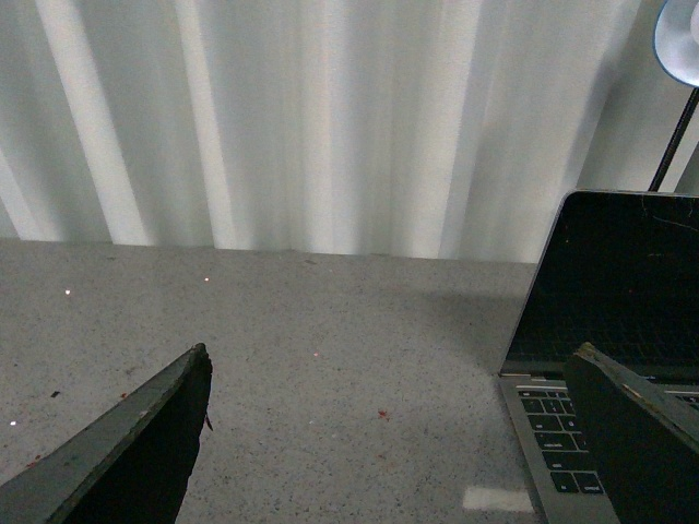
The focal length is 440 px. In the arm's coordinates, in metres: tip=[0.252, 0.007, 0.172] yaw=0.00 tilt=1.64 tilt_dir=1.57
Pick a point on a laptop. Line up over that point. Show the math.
Laptop: at (595, 328)
Going straight down, the gripper lands: below the image
Offset right in the image ≈ 0.224 m
Offset up in the image ≈ 0.248 m
Image right, in the arm's axes = (cos(yaw), sin(yaw)) = (cos(0.00), sin(0.00)) = (1.000, 0.000)
Image up, in the arm's axes = (-sin(yaw), cos(yaw)) = (0.000, 1.000)
Move = offset right × image right + offset up × image up = 0.224 × (1.000, 0.000) + 0.248 × (0.000, 1.000) = (0.224, 0.248) m
Target = tip + move = (0.252, 0.007) + (0.224, 0.248) = (0.476, 0.255) m
Length of the move = √(0.224² + 0.248²) = 0.334 m
Lined up to begin with (within 0.02 m)? 0.334 ≥ 0.02, so no
